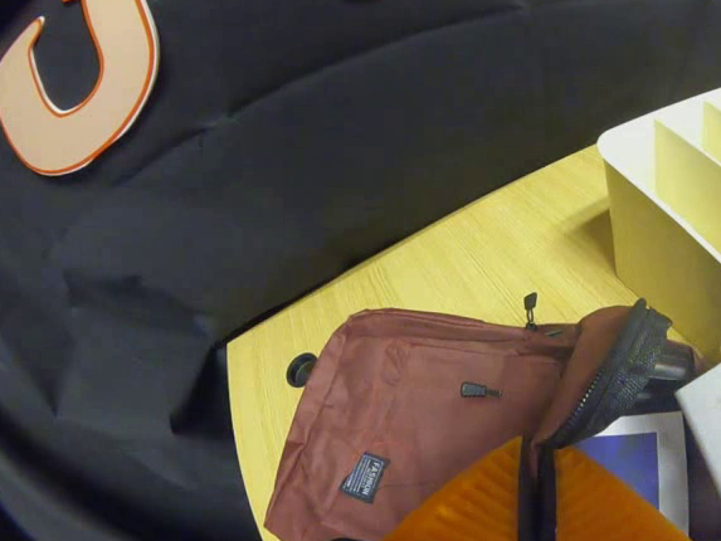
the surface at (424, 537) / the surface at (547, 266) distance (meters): 0.434
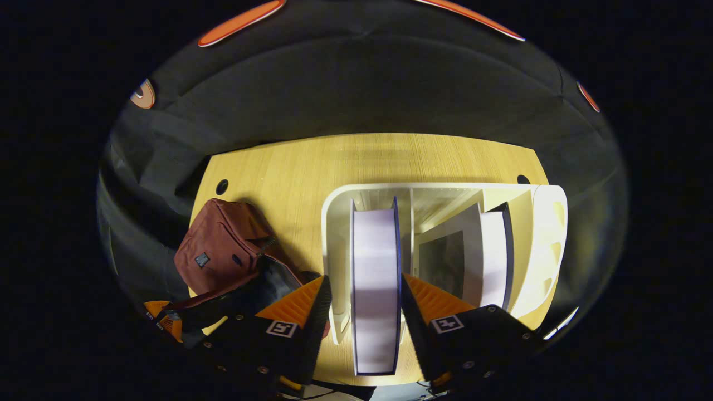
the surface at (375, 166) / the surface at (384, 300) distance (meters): 0.319
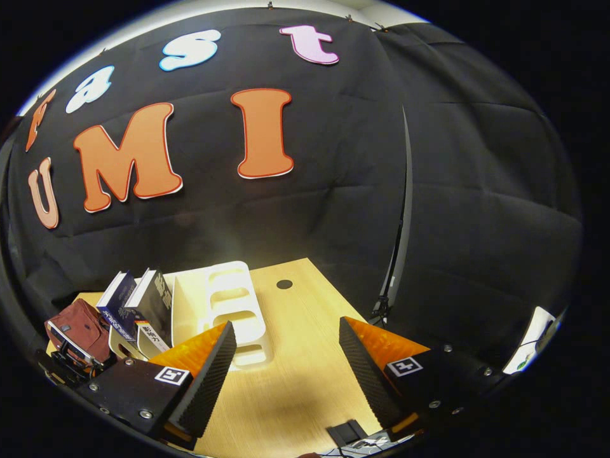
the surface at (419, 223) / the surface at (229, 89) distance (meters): 0.845
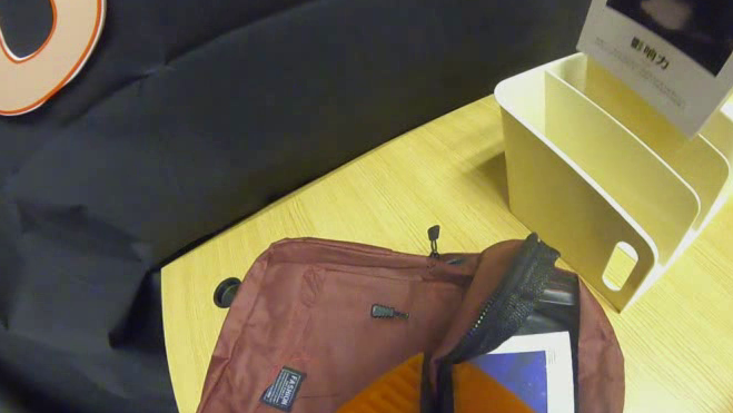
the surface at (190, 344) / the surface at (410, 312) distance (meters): 0.346
